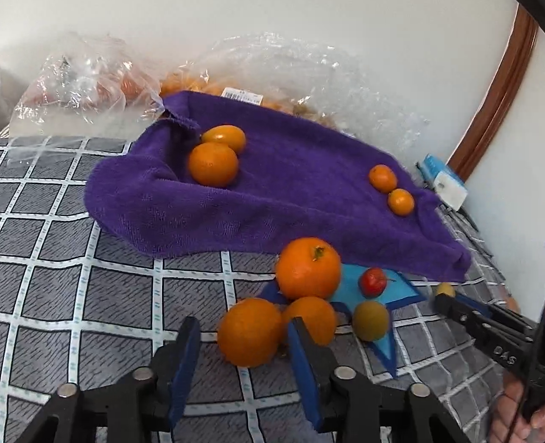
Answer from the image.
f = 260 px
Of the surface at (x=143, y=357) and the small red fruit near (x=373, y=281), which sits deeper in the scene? small red fruit near (x=373, y=281)
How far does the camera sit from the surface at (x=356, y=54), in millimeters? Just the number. 417
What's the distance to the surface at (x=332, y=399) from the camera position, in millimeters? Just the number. 65
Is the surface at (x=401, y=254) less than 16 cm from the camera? No
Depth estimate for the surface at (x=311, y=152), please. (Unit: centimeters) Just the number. 33.7
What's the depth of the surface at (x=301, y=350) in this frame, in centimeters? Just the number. 8.7
